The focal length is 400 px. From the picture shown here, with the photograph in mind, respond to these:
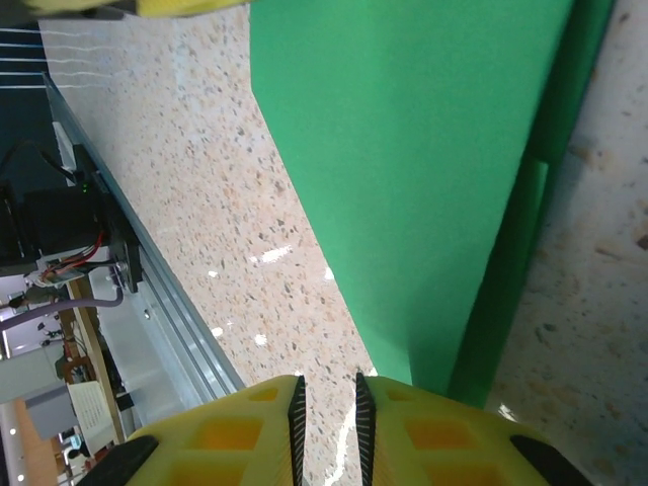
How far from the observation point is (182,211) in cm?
22.4

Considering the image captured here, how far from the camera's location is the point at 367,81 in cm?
8.9

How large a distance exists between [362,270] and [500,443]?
56 millimetres

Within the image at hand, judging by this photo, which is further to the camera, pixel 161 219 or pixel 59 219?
pixel 59 219

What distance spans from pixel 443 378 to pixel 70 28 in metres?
0.422

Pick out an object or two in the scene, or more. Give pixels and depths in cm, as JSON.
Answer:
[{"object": "paper", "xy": [425, 152], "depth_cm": 8.1}]

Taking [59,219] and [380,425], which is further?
[59,219]

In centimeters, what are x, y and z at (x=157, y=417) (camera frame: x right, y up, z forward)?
(-22.6, -23.0, 52.9)

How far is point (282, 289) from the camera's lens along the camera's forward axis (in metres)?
0.153

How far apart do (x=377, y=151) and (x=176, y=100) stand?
137mm

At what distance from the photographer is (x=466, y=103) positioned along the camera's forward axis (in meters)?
0.072

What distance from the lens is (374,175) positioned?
95mm

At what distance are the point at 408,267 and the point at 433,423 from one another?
0.035 meters

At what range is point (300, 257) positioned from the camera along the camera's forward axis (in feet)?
0.448

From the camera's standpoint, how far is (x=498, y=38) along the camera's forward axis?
0.064 m

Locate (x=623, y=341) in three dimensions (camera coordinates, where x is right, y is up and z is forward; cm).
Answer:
(4.8, -1.5, 6.4)

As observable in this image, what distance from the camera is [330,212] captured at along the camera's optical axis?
113 mm

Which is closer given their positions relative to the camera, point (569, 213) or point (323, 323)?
point (569, 213)
